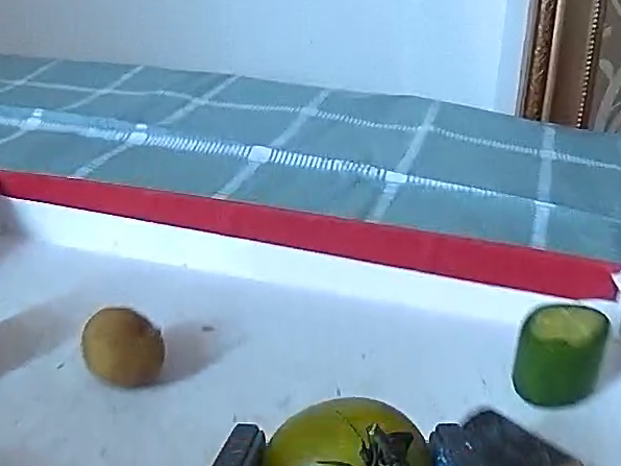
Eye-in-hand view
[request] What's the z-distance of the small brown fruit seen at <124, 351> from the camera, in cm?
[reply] 27
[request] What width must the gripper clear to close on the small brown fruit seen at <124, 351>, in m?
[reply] 0.03
